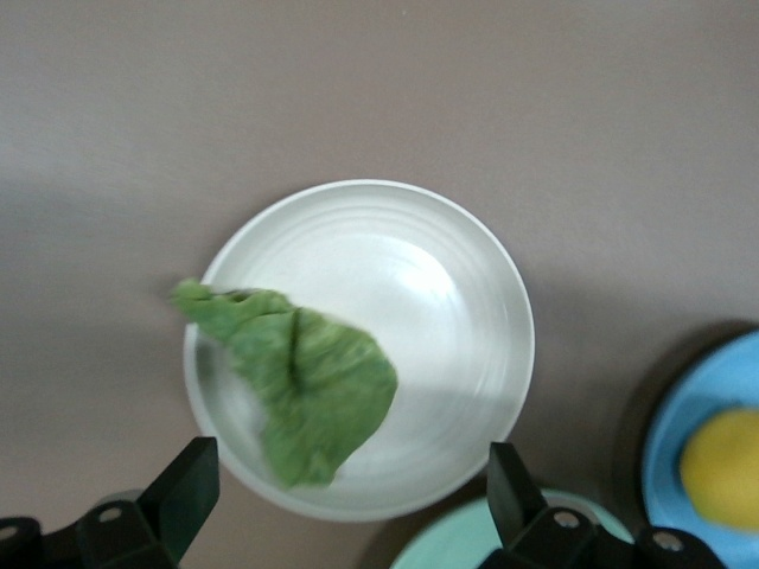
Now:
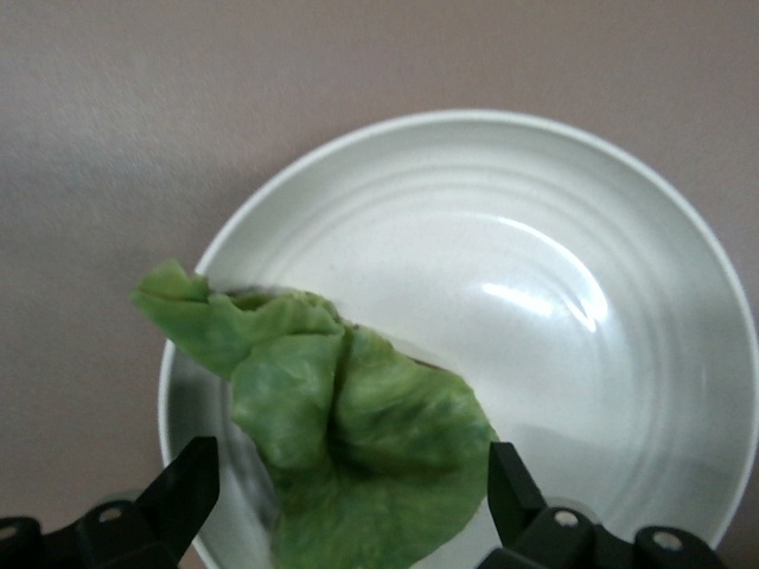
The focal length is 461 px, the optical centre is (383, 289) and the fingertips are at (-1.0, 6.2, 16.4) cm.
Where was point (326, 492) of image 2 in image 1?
[292, 407]
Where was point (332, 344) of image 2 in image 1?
[287, 318]
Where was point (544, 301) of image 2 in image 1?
[414, 282]
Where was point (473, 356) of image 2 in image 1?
[375, 319]
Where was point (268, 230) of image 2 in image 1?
[243, 255]
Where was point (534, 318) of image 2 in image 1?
[409, 293]
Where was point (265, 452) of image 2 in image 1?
[253, 385]
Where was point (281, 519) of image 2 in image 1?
[266, 424]
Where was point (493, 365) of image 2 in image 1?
[387, 323]
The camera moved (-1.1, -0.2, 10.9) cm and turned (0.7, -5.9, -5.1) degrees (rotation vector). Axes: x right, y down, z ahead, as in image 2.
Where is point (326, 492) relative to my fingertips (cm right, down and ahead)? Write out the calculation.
Same point in image 1: (292, 407)
Lens distortion: small
With the camera's turn undone = (292, 407) rotated by (-0.7, 5.9, 5.1) degrees = (330, 405)
Disparity in y = 405 - 492 = -87 px
Pixels from centre = 405 - 289 = 116 px
Depth = (focal length × move down - pixels from centre × move ahead) / disparity = (461 × (-0.2) - 116 × 10.9) / (-87) = (-92.2 - 1264.4) / (-87) = -1356.6 / (-87) = 15.6 cm
Right of the camera = (x - centre x) × depth / focal length = (326 - 383) × 15.6 / 461 = -1.9 cm
Down from the camera = (y - centre y) × depth / focal length = (492 - 289) × 15.6 / 461 = 6.9 cm
From the fingertips = (right, down, depth) - fingertips = (-1.9, 6.9, 15.6) - (-1.0, 6.2, 16.4) = (-0.9, 0.7, -0.8) cm
If I closed now, would that point be between the fingertips? yes
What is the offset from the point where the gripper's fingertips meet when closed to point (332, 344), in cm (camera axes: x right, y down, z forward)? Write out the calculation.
Same point in image 1: (287, 318)
Lens distortion: small
With the camera's turn undone = (287, 318) rotated by (-0.7, 5.9, 5.1) degrees = (333, 317)
Disparity in y = 317 - 344 = -27 px
Pixels from centre = 317 - 289 = 28 px
Depth = (focal length × move down - pixels from centre × move ahead) / disparity = (461 × (-0.2) - 28 × 10.9) / (-27) = (-92.2 - 305.2) / (-27) = -397.4 / (-27) = 14.7 cm
Right of the camera = (x - centre x) × depth / focal length = (332 - 383) × 14.7 / 461 = -1.6 cm
Down from the camera = (y - centre y) × depth / focal length = (344 - 289) × 14.7 / 461 = 1.8 cm
From the fingertips = (right, down, depth) - fingertips = (-1.6, 1.8, 14.7) - (-1.0, 6.2, 16.4) = (-0.6, -4.4, -1.7) cm
If I closed now, would that point be between the fingertips? no
